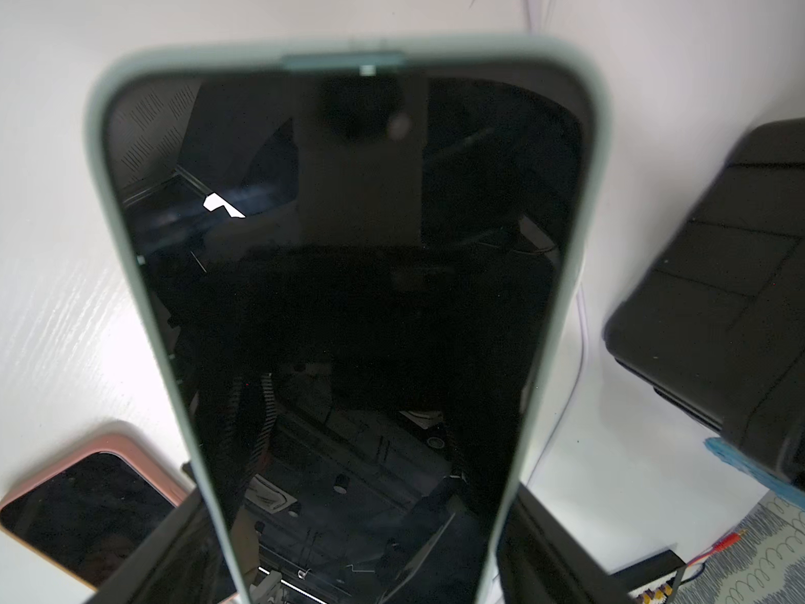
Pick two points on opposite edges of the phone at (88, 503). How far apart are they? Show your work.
Actual size ~ 8.0 cm
Edges: (39, 554), (141, 449)
Apparent size = sqrt((141 - 39)**2 + (554 - 449)**2) = 146 px
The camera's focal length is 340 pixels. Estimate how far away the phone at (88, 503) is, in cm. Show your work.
Depth = focal length * actual size / apparent size = 340 * 8.0 / 146 = 18.6 cm
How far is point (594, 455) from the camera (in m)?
0.31
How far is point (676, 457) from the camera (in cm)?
35.2
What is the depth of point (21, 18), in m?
0.13
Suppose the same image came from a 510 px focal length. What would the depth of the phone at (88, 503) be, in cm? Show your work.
Depth = focal length * actual size / apparent size = 510 * 8.0 / 146 = 27.9 cm
